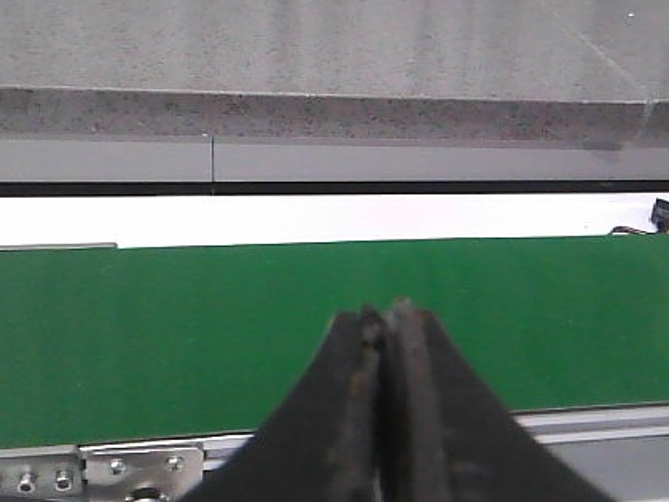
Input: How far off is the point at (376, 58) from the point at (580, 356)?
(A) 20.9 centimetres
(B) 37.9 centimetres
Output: B
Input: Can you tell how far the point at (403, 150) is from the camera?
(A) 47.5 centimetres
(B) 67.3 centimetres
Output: B
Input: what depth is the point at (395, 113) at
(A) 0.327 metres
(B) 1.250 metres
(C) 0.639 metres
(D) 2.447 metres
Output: C
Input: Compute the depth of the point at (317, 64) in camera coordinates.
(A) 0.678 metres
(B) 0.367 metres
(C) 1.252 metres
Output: A
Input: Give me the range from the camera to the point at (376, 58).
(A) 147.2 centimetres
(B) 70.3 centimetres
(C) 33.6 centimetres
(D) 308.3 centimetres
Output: B
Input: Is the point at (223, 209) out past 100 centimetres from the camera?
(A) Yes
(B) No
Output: B
